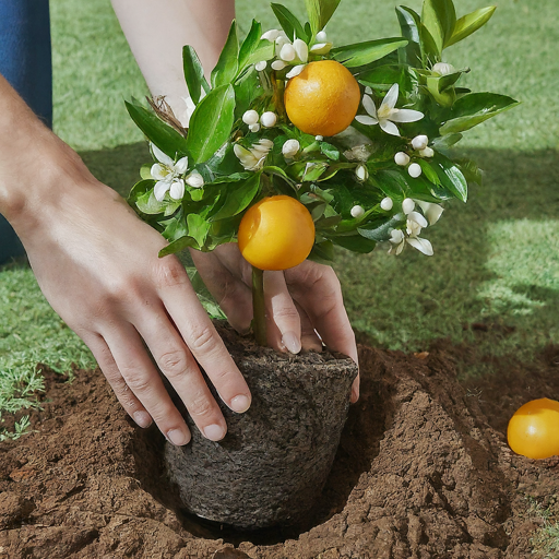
Relative to the camera, point <366, 395> is deeper than the ripe orange located at <322, 98> by 27.1 cm.
From the viewpoint of this photo, the green leaf located at <211, 123> is 61.0 cm away.
The distance separating the green leaf located at <211, 123> and the ripe orange located at <322, 98> is roughly 7.4 cm.
The distance from the camera to the small orange fruit located at <276, 234> is 61.3 cm.
